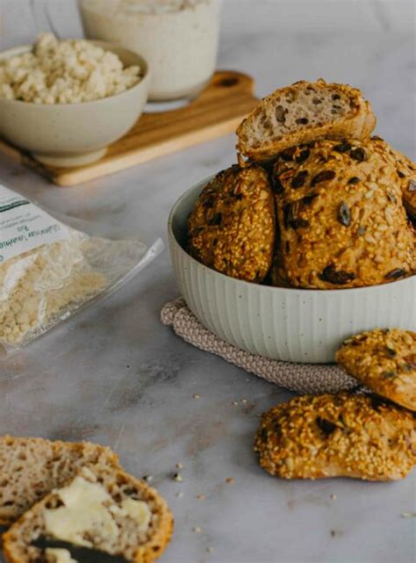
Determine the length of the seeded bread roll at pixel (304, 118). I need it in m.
0.094 meters
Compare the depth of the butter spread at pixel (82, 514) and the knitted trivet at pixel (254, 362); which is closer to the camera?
The butter spread
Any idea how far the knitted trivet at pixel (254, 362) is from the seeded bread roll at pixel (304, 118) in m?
0.177 meters
